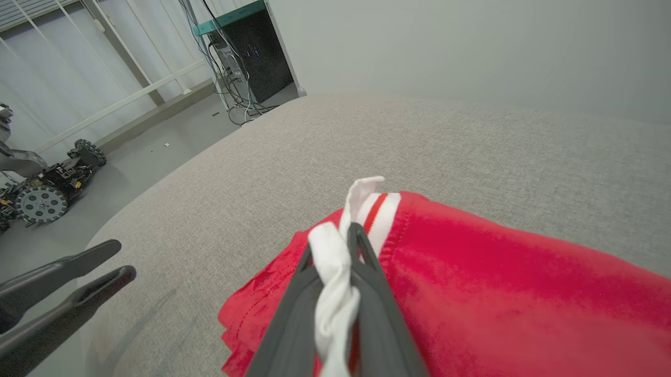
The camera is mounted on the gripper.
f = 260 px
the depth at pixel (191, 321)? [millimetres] That's 203 millimetres.
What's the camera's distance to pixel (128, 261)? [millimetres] Estimated at 286 millimetres.
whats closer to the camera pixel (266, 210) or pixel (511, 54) It's pixel (266, 210).
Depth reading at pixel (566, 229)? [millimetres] Somewhere near 179 millimetres.
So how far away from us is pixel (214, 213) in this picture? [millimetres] Maybe 304 millimetres.
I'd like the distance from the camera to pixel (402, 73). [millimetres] It's 610 millimetres away.
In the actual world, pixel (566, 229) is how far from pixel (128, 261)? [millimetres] 413 millimetres
